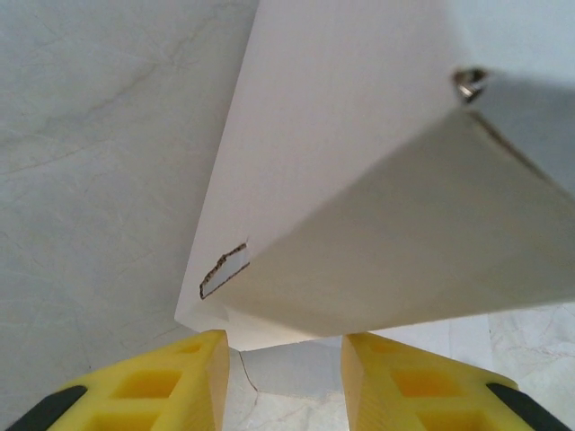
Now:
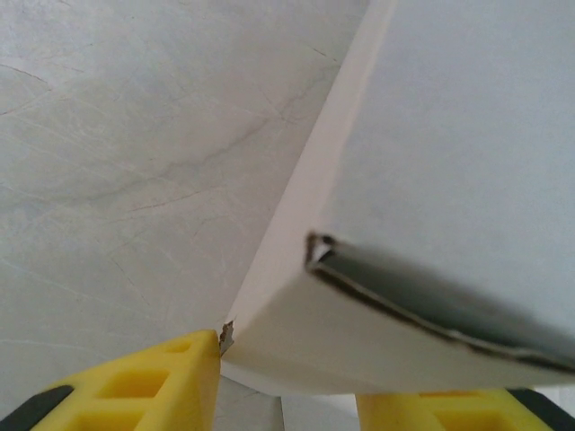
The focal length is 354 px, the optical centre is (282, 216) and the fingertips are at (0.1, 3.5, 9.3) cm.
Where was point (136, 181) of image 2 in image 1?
[9, 140]
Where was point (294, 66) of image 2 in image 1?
[182, 4]
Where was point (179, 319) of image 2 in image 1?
[77, 276]
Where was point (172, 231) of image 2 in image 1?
[59, 190]
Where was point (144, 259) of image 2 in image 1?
[30, 221]
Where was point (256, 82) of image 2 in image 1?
[140, 22]
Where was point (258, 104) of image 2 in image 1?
[144, 48]
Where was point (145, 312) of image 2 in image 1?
[40, 274]
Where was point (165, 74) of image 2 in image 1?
[28, 13]
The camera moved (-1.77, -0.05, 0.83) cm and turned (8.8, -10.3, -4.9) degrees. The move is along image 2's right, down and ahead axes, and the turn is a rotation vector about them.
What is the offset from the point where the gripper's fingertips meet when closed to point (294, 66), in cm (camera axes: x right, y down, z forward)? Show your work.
Same point in image 1: (182, 4)
Lens distortion: small
Without the rotation = (182, 4) rotated by (-8.8, 10.3, 4.9) degrees = (267, 73)
Shift in x = 267 - 294 = -27 px
Pixels from centre = 267 - 282 = -15 px
Depth = (focal length * move right - pixels from centre * move ahead) / shift = (354 * (-1.77) - (-15) * 0.83) / (-27) = (-626.58 - (-12.45)) / (-27) = -614.13 / (-27) = 22.7 cm
Right of the camera = (x - centre x) * depth / focal length = (294 - 282) * 22.7 / 354 = 0.8 cm
Down from the camera = (y - centre y) * depth / focal length = (66 - 216) * 22.7 / 354 = -9.6 cm
Offset = (right, down, depth) - fingertips = (0.8, -9.6, 22.7) - (0.1, 3.5, 9.3) = (0.7, -13.1, 13.4) cm
Between the fingers? no
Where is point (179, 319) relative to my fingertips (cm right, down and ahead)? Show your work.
Same point in image 1: (77, 276)
Lens distortion: small
Without the rotation = (77, 276) rotated by (-8.8, 10.3, 4.9) degrees = (143, 312)
Shift in x = 143 - 179 = -36 px
Pixels from centre = 143 - 282 = -139 px
Depth = (focal length * move right - pixels from centre * move ahead) / shift = (354 * (-1.77) - (-139) * 0.83) / (-36) = (-626.58 - (-115.37)) / (-36) = -511.21 / (-36) = 14.2 cm
Right of the camera = (x - centre x) * depth / focal length = (179 - 282) * 14.2 / 354 = -4.1 cm
Down from the camera = (y - centre y) * depth / focal length = (319 - 216) * 14.2 / 354 = 4.1 cm
Offset = (right, down, depth) - fingertips = (-4.1, 4.1, 14.2) - (0.1, 3.5, 9.3) = (-4.2, 0.6, 4.9) cm
Between the fingers? no
